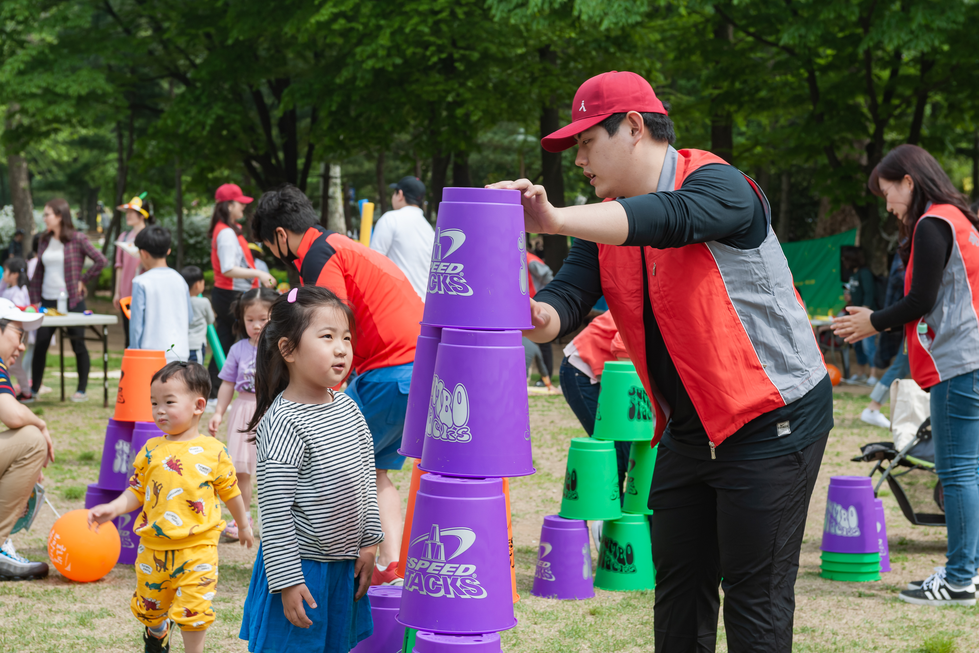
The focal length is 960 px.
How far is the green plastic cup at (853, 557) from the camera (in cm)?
530.1
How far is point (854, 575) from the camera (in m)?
5.293
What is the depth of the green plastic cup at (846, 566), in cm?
529.7
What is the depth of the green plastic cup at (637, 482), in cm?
521.5
